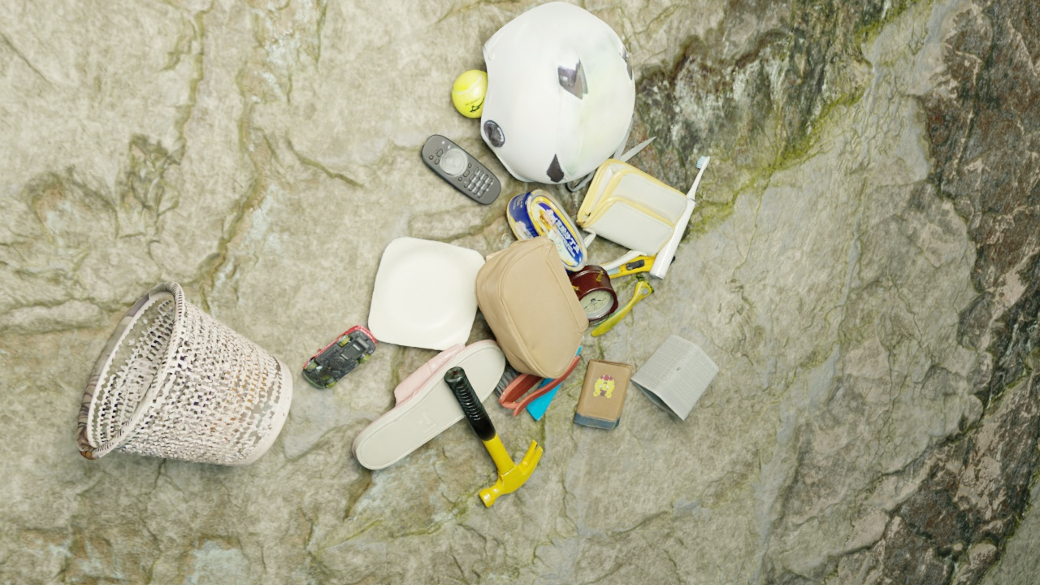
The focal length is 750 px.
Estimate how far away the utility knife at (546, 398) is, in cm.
124.7
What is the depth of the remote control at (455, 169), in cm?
108.8
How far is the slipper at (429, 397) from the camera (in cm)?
113.8
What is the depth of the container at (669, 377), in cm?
129.9
